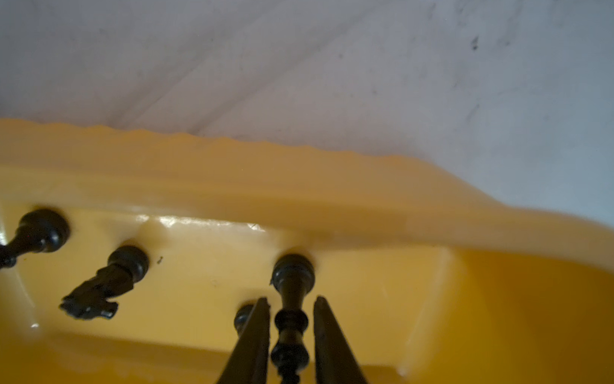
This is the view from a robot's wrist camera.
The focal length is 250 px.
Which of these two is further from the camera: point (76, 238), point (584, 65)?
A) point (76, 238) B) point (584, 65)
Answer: A) point (76, 238)
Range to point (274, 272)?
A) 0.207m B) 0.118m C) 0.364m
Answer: B) 0.118m
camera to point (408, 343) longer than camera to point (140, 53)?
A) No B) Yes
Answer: B) Yes
